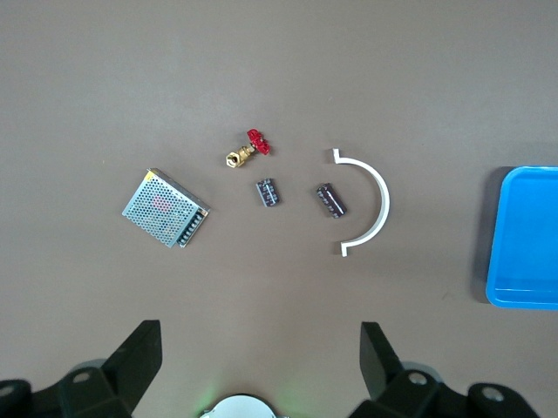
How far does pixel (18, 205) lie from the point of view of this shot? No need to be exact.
The camera is 65 cm from pixel (18, 205).
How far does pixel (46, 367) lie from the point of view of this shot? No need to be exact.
The camera is 72 cm from pixel (46, 367).
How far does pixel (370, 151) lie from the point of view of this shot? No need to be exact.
The camera is 61 cm from pixel (370, 151).
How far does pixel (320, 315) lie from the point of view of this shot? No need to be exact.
The camera is 68 cm from pixel (320, 315).
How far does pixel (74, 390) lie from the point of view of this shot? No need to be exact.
The camera is 10 cm from pixel (74, 390).
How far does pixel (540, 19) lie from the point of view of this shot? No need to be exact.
The camera is 56 cm from pixel (540, 19).
